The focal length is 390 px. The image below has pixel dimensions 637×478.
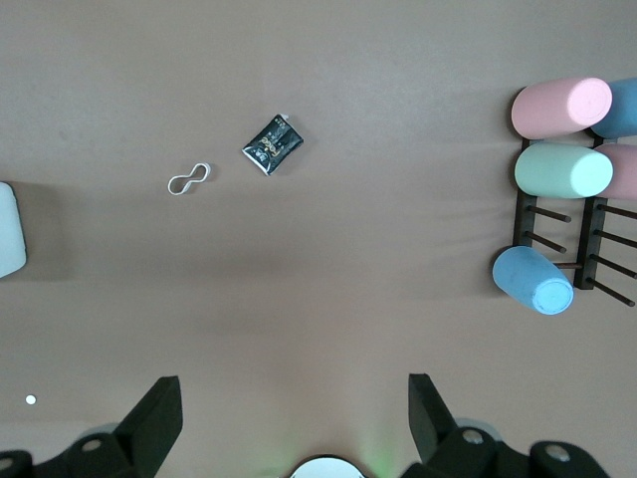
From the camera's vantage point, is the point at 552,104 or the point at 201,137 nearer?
the point at 552,104

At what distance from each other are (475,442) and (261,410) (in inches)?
25.87

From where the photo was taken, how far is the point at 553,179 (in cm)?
48.8

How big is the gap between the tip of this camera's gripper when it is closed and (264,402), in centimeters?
57.6

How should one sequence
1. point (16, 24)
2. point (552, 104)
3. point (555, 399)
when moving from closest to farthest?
1. point (552, 104)
2. point (16, 24)
3. point (555, 399)

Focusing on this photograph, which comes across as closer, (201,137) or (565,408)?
(201,137)

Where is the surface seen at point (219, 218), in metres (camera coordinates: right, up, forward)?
(-0.159, 0.034, 0.602)

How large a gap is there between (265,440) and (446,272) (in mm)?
448

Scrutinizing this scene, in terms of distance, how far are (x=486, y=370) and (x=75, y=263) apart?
714mm

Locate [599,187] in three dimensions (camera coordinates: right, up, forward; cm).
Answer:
(33.6, 6.4, 46.0)

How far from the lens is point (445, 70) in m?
0.542

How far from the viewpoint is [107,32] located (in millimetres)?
534

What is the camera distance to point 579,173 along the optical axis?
1.495 ft

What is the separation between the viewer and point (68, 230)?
0.608m

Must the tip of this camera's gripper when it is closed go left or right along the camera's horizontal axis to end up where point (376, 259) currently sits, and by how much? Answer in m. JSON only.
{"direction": "right", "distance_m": 0.100}

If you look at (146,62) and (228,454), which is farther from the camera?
(228,454)

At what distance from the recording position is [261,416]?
27.25 inches

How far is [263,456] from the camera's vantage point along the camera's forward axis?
0.714 m

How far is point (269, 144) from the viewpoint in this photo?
550 millimetres

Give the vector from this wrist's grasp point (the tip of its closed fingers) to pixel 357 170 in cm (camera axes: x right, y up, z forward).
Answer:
(6.6, 16.5, 41.8)

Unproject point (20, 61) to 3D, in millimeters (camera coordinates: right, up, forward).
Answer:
(-427, 255, 543)

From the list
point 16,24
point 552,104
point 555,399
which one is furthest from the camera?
point 555,399

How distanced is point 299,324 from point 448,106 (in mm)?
411

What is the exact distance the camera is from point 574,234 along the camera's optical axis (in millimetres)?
600

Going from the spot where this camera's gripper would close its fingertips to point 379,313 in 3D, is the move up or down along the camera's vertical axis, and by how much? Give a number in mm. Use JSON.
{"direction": "down", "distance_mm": 61}

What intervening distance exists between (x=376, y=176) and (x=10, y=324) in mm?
662

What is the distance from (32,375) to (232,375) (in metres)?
0.356
